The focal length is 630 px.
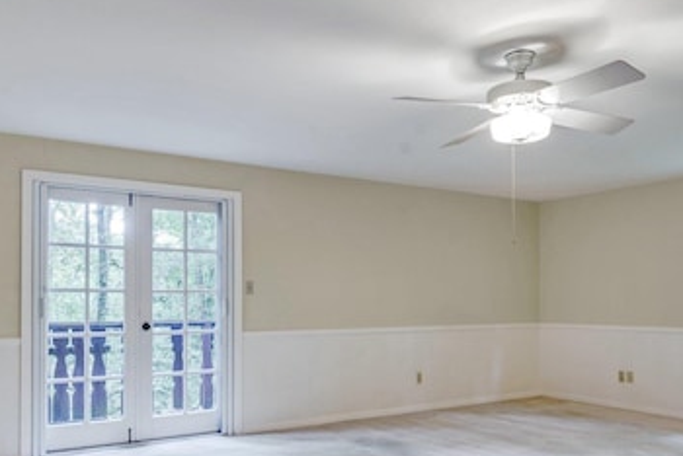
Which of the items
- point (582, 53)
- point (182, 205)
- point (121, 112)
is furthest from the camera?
point (182, 205)

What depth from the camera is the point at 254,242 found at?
5479mm

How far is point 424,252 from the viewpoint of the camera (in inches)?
258

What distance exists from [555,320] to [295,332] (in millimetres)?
3353

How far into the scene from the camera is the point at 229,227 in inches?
212

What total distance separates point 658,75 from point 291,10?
6.57 ft

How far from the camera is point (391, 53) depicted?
312 cm

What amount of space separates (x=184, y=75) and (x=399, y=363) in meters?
3.80

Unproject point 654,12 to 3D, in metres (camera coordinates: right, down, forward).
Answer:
(1.30, -0.88, 2.69)

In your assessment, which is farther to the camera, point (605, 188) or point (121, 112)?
point (605, 188)

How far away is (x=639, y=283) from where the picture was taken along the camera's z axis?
640cm

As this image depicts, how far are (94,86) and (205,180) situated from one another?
1.78 m

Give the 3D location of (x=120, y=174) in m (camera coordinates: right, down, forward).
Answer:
(-1.70, -0.40, 4.96)

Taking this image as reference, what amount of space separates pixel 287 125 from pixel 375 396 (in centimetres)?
295

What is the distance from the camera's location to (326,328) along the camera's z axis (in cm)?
580

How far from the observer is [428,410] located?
6.27 meters

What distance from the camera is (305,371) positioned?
222 inches

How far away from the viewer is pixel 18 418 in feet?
14.3

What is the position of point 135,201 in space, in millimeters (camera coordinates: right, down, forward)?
(-1624, -190, 5055)

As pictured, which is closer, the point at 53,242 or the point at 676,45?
the point at 676,45

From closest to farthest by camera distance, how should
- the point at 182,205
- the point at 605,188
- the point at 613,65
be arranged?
the point at 613,65
the point at 182,205
the point at 605,188

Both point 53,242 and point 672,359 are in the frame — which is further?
point 672,359

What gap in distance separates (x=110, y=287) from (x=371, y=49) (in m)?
2.93
